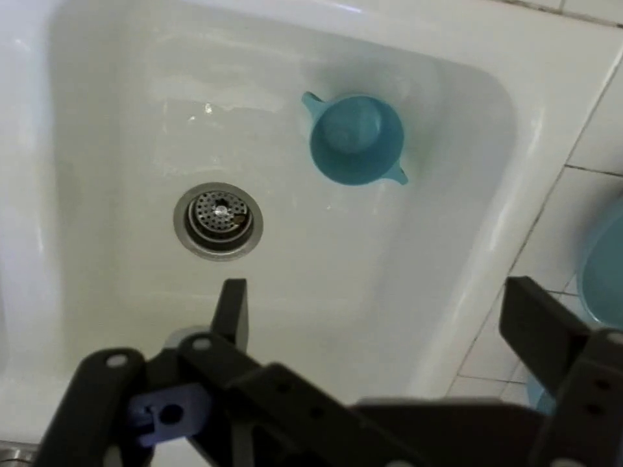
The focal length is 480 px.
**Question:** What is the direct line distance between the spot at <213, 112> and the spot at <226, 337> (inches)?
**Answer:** About 17.4 in.

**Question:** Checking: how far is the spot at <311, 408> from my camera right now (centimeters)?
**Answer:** About 8.6 cm.

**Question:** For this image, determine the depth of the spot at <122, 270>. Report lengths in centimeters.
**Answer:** About 62.9 cm.

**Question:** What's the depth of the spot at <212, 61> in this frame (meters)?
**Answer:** About 0.498 m.

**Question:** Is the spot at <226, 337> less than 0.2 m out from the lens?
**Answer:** Yes.

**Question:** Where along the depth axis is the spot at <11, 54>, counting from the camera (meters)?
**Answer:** About 0.334 m.

